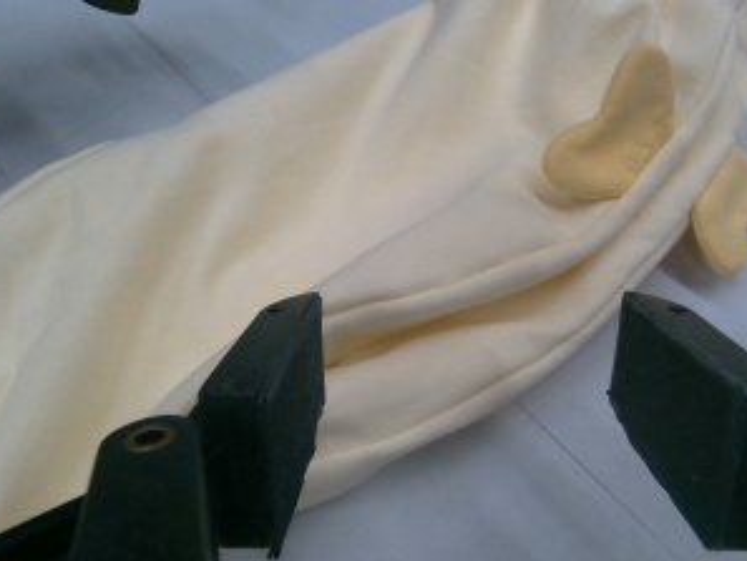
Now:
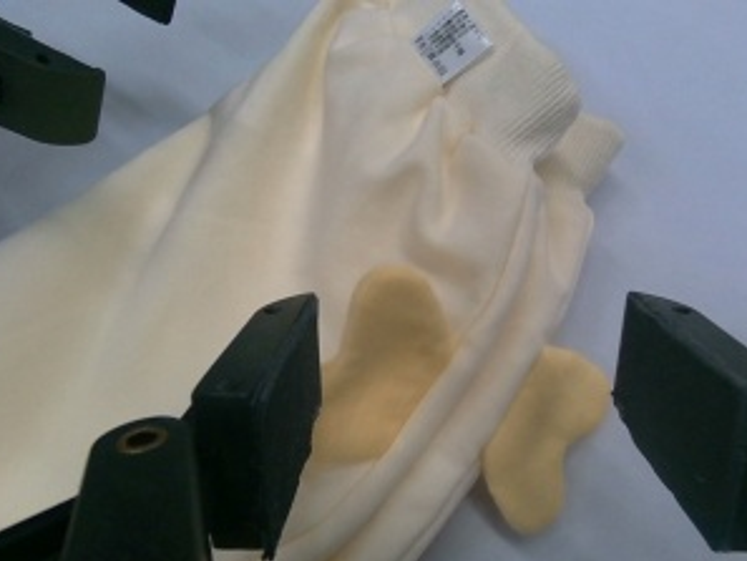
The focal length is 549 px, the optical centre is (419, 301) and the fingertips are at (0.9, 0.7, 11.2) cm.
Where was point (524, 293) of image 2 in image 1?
[724, 100]
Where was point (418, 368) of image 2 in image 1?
[651, 135]
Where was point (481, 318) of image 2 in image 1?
[695, 109]
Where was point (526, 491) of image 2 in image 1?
[726, 240]
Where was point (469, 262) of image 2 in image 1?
[687, 69]
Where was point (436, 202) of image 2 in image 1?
[655, 33]
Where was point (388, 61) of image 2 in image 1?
out of view
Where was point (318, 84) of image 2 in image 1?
out of view
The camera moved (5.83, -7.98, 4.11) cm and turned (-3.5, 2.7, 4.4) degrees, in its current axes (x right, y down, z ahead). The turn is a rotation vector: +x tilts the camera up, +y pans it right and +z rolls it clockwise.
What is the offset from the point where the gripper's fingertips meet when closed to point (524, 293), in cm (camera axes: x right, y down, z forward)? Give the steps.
In image 1: (724, 100)
Lens distortion: small
With the camera's turn undone = (724, 100) rotated by (3.5, -2.7, -4.4) degrees = (681, 44)
Parallax in y = 44 − 293 = -249 px
Pixels from centre = 44 − 301 = -257 px
Depth = (focal length × move down − pixels from centre × move ahead) / parallax = (549 × (-7.98) − (-257) × 4.11) / (-249) = (-4381.02 − (-1056.27)) / (-249) = -3324.75 / (-249) = 13.4 cm
Right of the camera = (x − centre x) × depth / focal length = (524 − 419) × 13.4 / 549 = 2.6 cm
Down from the camera = (y − centre y) × depth / focal length = (293 − 301) × 13.4 / 549 = -0.2 cm
Offset = (right, down, depth) − fingertips = (2.6, -0.2, 13.4) − (0.9, 0.7, 11.2) = (1.7, -0.9, 2.2) cm
Between the fingers? no
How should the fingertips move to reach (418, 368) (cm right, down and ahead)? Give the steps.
In image 1: (651, 135)
Lens distortion: small
With the camera's turn undone = (651, 135) rotated by (3.5, -2.7, -4.4) degrees = (611, 85)
Parallax in y = 85 − 368 = -283 px
Pixels from centre = 85 − 301 = -216 px
Depth = (focal length × move down − pixels from centre × move ahead) / parallax = (549 × (-7.98) − (-216) × 4.11) / (-283) = (-4381.02 − (-887.76)) / (-283) = -3493.26 / (-283) = 12.3 cm
Right of the camera = (x − centre x) × depth / focal length = (418 − 419) × 12.3 / 549 = 0.0 cm
Down from the camera = (y − centre y) × depth / focal length = (368 − 301) × 12.3 / 549 = 1.5 cm
Offset = (right, down, depth) − fingertips = (0.0, 1.5, 12.3) − (0.9, 0.7, 11.2) = (-0.9, 0.8, 1.1) cm
Between the fingers? maybe
